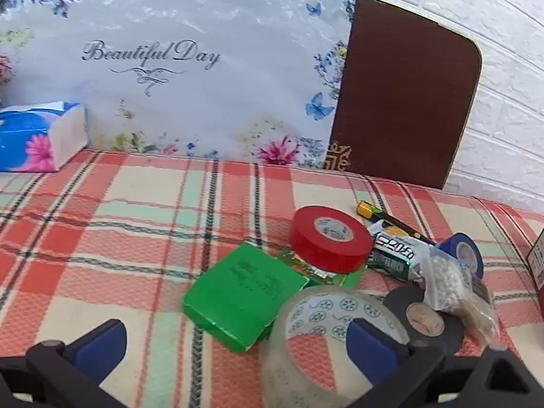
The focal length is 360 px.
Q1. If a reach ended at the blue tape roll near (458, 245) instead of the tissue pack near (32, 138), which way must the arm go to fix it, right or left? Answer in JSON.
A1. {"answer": "left"}

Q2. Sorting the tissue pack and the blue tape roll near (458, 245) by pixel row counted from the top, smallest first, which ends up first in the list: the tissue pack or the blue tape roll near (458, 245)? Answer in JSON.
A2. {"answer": "the tissue pack"}

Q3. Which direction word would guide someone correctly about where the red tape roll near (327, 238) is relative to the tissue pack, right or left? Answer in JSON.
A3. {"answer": "right"}

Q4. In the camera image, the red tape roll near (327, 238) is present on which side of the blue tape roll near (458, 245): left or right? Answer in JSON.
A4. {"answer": "left"}

